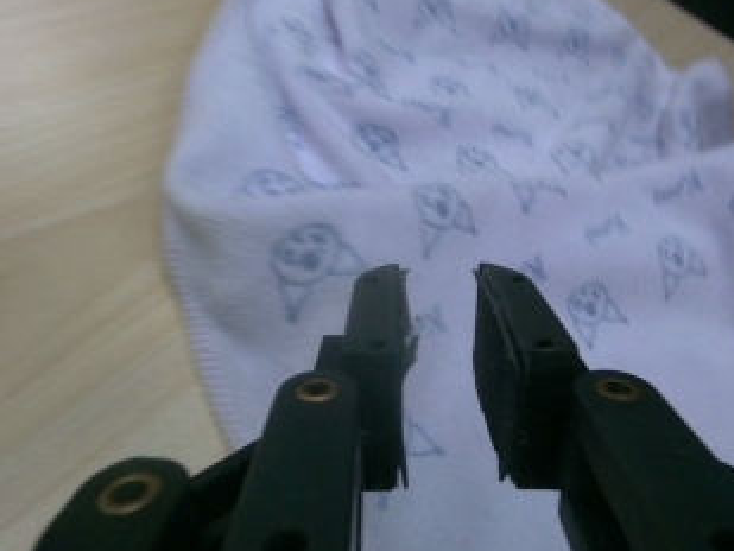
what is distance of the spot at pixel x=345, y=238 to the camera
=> Looks like 17.9cm.
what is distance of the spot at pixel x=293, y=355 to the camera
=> Looks like 16.5cm.
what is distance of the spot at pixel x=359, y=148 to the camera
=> Looks like 22.0cm.
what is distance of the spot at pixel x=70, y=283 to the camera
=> Looks like 16.8cm.
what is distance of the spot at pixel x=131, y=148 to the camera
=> Looks like 20.6cm.
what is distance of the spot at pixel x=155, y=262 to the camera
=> Looks like 18.2cm.
